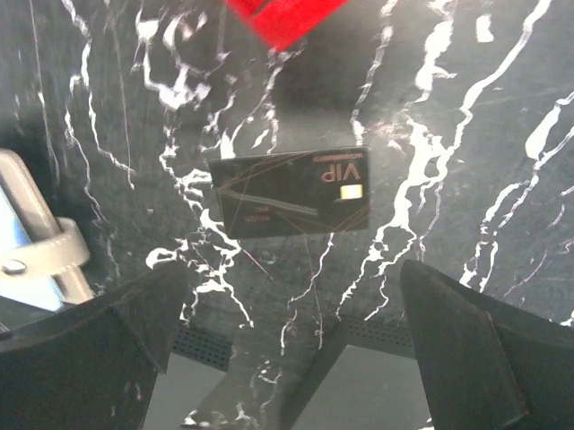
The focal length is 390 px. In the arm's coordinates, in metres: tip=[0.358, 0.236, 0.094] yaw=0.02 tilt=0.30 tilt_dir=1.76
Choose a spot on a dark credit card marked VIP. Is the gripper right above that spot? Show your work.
Dark credit card marked VIP: at (295, 193)
Going straight down, the gripper lands at: (299, 179)
Offset right in the image: about -0.001 m
Offset up in the image: about -0.009 m
Image right, in the arm's axes = (cos(yaw), sin(yaw)) = (cos(0.02), sin(0.02)) = (1.000, 0.020)
Image up, in the arm's axes = (-sin(yaw), cos(yaw)) = (-0.020, 1.000)
Move = offset right * image right + offset up * image up = -0.001 * (1.000, 0.020) + (-0.009) * (-0.020, 1.000) = (-0.001, -0.009) m
Target = tip + move = (0.358, 0.236) + (-0.001, -0.009) = (0.357, 0.227) m
Distance to move = sqrt((-0.001)^2 + (-0.009)^2) = 0.009 m
Lined up (within 0.02 m)? 0.009 < 0.02, so yes
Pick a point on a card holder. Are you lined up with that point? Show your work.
Card holder: at (55, 255)
Going straight down, the gripper lands at: (299, 179)
Offset right in the image: about -0.122 m
Offset up in the image: about -0.025 m
Image right, in the arm's axes = (cos(yaw), sin(yaw)) = (cos(0.02), sin(0.02)) = (1.000, 0.020)
Image up, in the arm's axes = (-sin(yaw), cos(yaw)) = (-0.020, 1.000)
Move = offset right * image right + offset up * image up = -0.122 * (1.000, 0.020) + (-0.025) * (-0.020, 1.000) = (-0.121, -0.027) m
Target = tip + move = (0.358, 0.236) + (-0.121, -0.027) = (0.237, 0.209) m
Distance to move = sqrt((-0.121)^2 + (-0.027)^2) = 0.124 m
Lined up (within 0.02 m)? 0.124 >= 0.02, so no
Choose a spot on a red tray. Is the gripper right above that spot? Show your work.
Red tray: at (282, 20)
Going straight down, the gripper lands at: (299, 179)
Offset right in the image: about -0.004 m
Offset up in the image: about 0.083 m
Image right, in the arm's axes = (cos(yaw), sin(yaw)) = (cos(0.02), sin(0.02)) = (1.000, 0.020)
Image up, in the arm's axes = (-sin(yaw), cos(yaw)) = (-0.020, 1.000)
Move = offset right * image right + offset up * image up = -0.004 * (1.000, 0.020) + 0.083 * (-0.020, 1.000) = (-0.006, 0.083) m
Target = tip + move = (0.358, 0.236) + (-0.006, 0.083) = (0.352, 0.319) m
Distance to move = sqrt((-0.006)^2 + 0.083^2) = 0.083 m
Lined up (within 0.02 m)? 0.083 >= 0.02, so no
